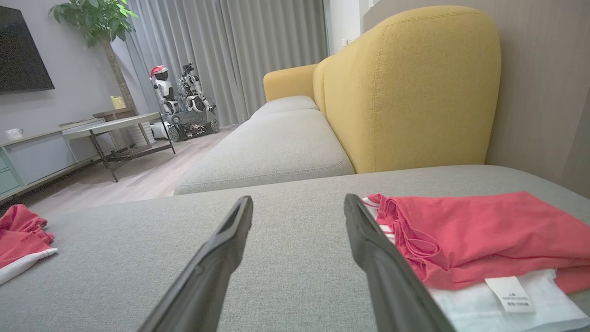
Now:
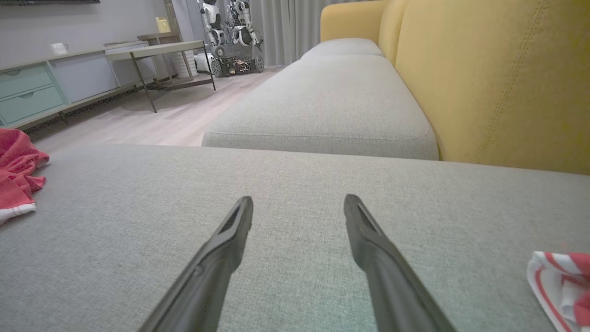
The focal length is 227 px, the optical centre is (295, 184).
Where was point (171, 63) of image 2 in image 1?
[128, 135]
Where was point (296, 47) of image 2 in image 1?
[247, 108]
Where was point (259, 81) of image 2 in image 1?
[217, 140]
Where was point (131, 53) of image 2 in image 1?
[90, 131]
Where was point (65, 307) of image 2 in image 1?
[109, 287]
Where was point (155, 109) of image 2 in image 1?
[116, 179]
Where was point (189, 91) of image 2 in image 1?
[149, 158]
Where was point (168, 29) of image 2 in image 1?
[123, 105]
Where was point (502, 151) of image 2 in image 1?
[385, 163]
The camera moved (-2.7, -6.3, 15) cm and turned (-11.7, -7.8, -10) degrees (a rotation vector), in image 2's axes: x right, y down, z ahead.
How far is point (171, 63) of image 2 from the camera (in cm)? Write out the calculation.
Match in image 1: (128, 135)
Lens distortion: small
With the camera's turn undone = (128, 135) rotated by (11.7, 7.8, 10) degrees = (175, 64)
Shift in x = 175 - 171 = 4 px, too small to triangulate
Depth ≈ 284.7 cm
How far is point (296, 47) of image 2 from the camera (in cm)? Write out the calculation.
Match in image 1: (247, 108)
Lens distortion: small
With the camera's turn undone = (247, 108) rotated by (11.7, 7.8, 10) degrees = (295, 48)
Shift in x = 295 - 296 = -1 px, too small to triangulate
Depth ≈ 326.1 cm
